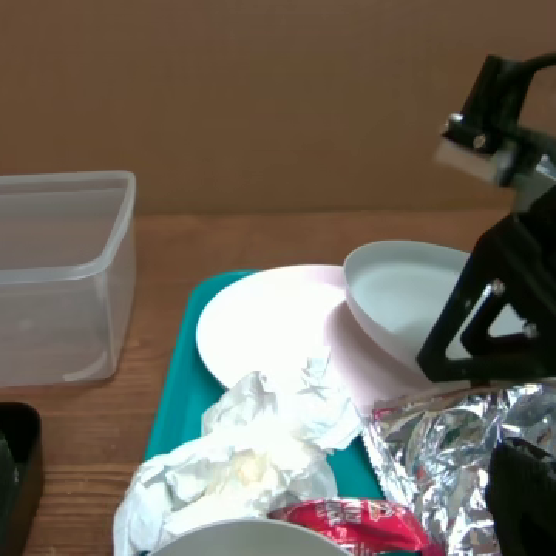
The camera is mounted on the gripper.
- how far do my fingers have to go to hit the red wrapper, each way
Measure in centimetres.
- 5.7 centimeters right / 13.7 centimeters down / 9.1 centimeters forward
